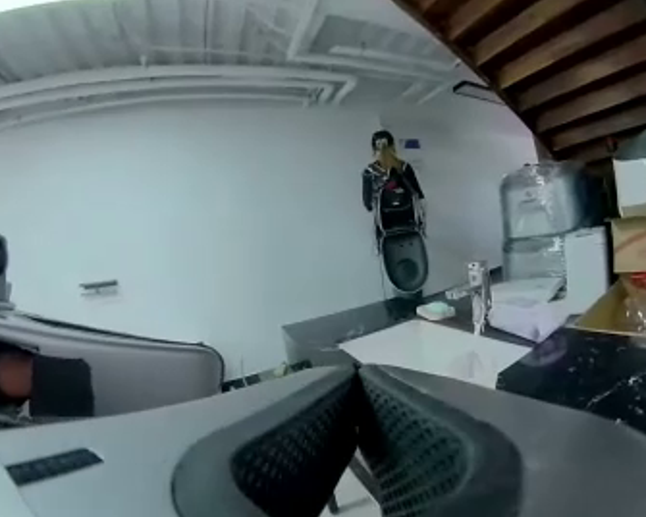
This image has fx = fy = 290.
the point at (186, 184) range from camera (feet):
7.7
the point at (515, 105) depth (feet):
6.0
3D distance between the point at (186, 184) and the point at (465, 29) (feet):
8.2
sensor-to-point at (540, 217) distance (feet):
4.6
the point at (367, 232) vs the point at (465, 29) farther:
point at (367, 232)
